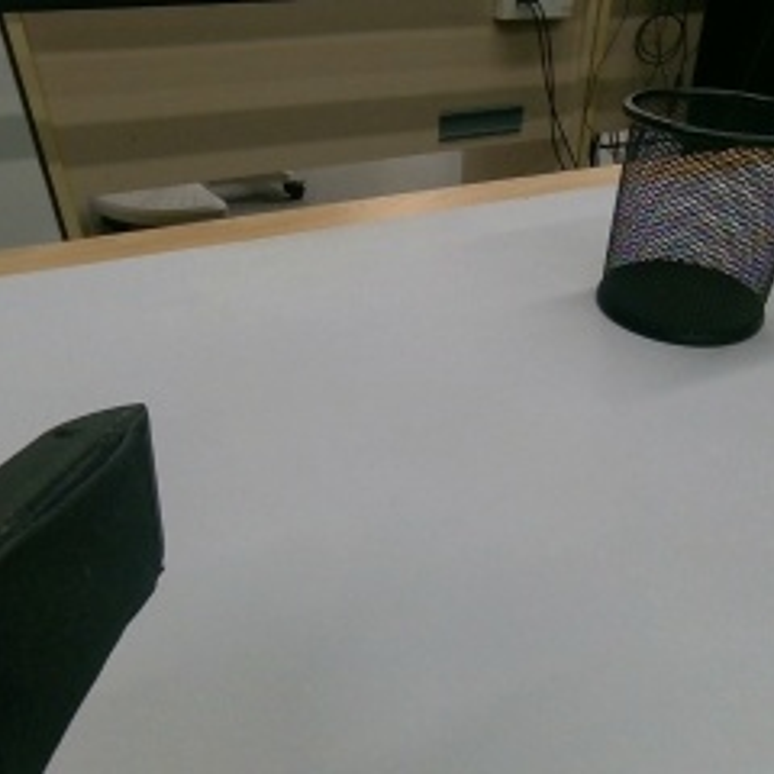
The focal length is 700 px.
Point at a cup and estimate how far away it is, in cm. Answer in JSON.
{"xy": [711, 214], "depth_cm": 29.9}
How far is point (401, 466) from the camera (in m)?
0.261
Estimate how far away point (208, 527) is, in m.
0.233
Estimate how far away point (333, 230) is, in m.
0.446
